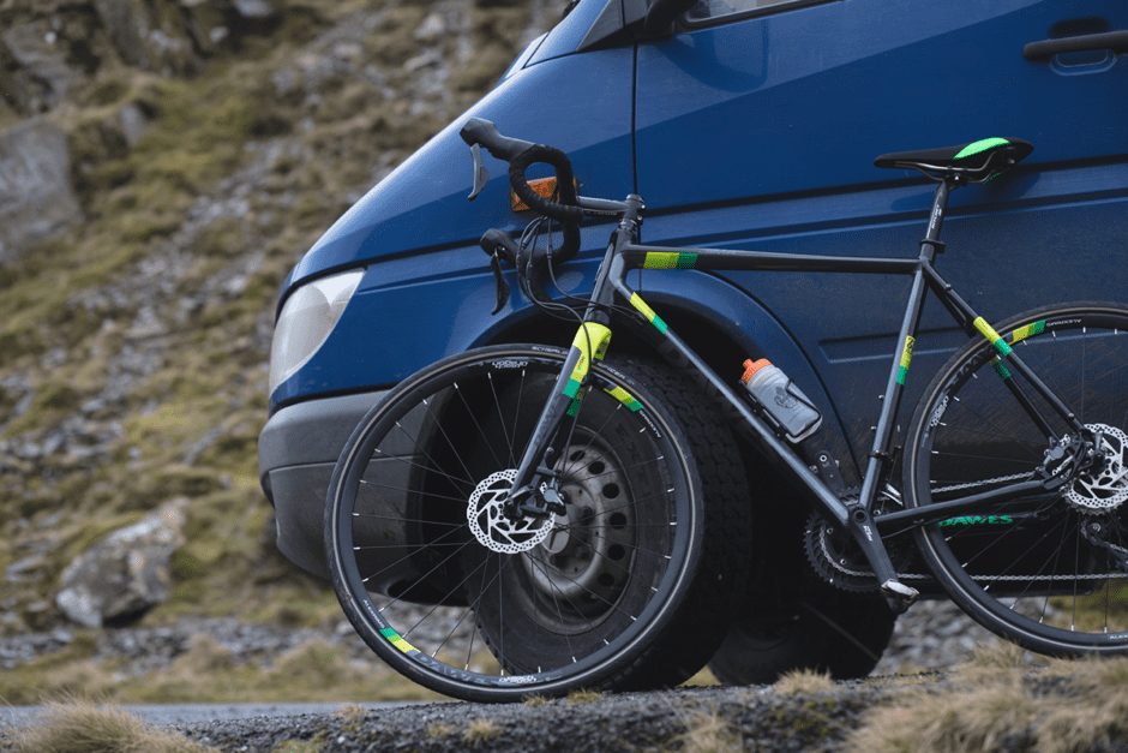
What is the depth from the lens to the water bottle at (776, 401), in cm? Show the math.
Edges: (745, 360), (813, 434)
Real span parallel to the image plane ~ 25.2 cm
Span in the image = sqrt((813 - 745)**2 + (434 - 360)**2) = 100 px
Focal length ~ 2660 px
Depth = focal length * real span / span in the image = 2660 * 25.2 / 100 = 670.3 cm
